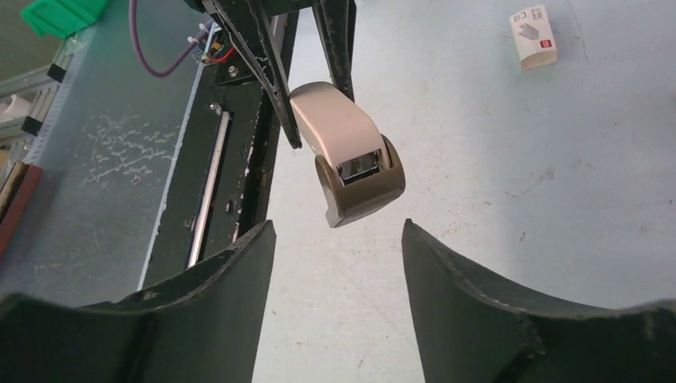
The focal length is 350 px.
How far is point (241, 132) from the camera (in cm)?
43.1
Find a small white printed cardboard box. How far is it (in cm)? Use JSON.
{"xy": [531, 28], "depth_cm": 30.7}
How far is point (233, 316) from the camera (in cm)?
9.0
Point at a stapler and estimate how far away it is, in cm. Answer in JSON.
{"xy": [359, 171], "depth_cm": 12.4}
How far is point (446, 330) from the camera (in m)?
0.088
